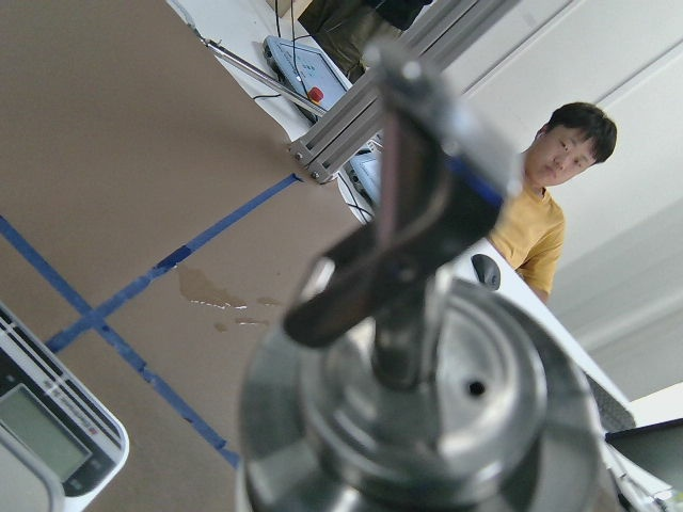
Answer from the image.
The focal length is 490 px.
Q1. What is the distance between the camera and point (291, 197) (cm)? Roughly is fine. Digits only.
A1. 60

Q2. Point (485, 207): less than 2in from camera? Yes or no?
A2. No

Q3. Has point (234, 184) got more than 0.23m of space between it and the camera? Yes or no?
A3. Yes

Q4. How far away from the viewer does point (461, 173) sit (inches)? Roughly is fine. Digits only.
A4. 4

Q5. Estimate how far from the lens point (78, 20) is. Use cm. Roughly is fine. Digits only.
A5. 51

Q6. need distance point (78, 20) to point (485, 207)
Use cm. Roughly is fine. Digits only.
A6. 56

